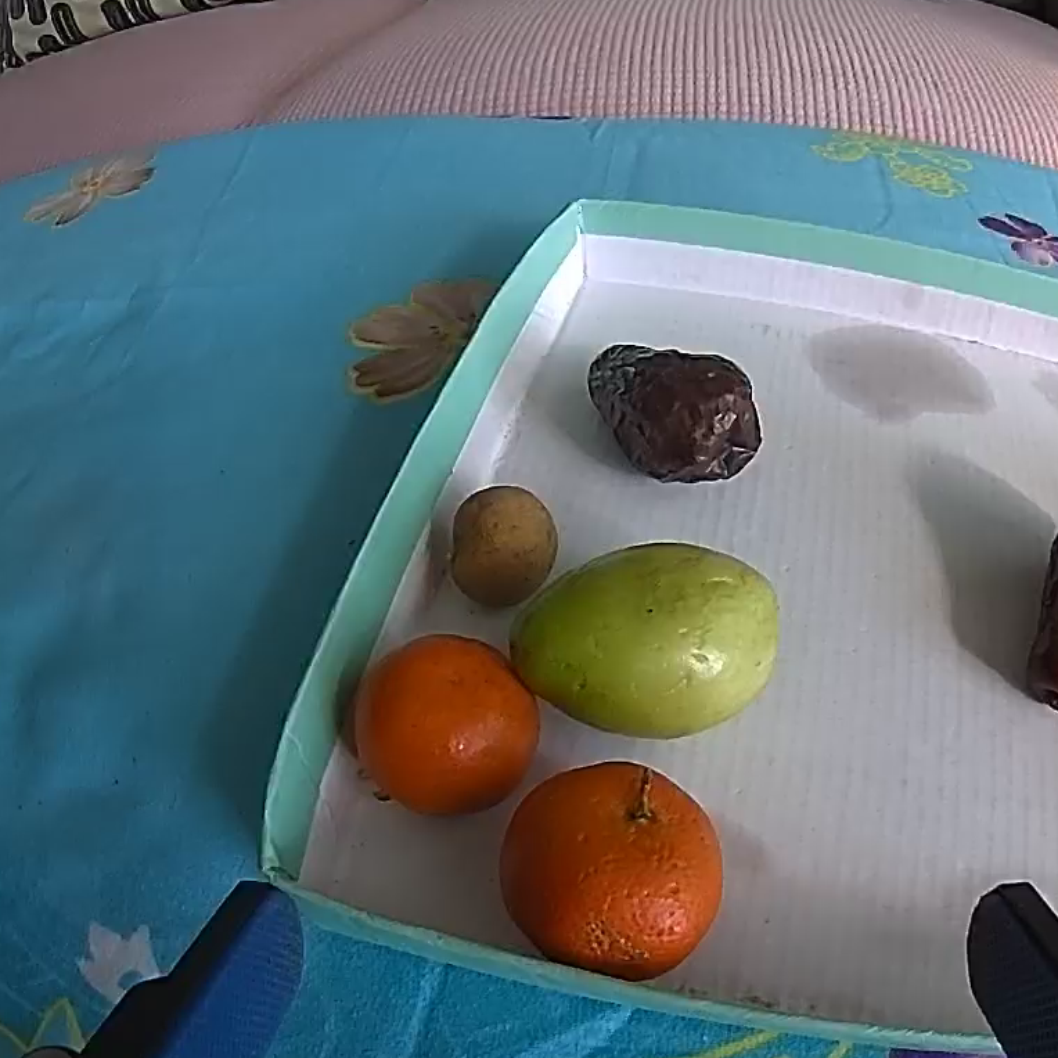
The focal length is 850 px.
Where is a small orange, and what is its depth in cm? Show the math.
Location: (614, 867)
Opposite edges: (505, 837), (720, 896)
Apparent span = sqrt((720 - 505)**2 + (896 - 837)**2) = 223 px
Real span ~ 3.7 cm
Distance from the camera = focal length * real span / apparent span = 850 * 3.7 / 223 = 14.1 cm
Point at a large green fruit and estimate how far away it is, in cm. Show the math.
Location: (651, 643)
Opposite edges: (511, 640), (777, 640)
Apparent span = 777 - 511 = 266 px
Real span ~ 5.1 cm
Distance from the camera = focal length * real span / apparent span = 850 * 5.1 / 266 = 16.3 cm
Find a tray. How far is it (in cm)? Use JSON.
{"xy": [945, 405], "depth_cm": 24.0}
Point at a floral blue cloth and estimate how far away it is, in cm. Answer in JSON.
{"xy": [6, 543], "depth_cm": 21.4}
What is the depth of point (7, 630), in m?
0.20
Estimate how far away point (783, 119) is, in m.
0.40
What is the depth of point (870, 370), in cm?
24.7
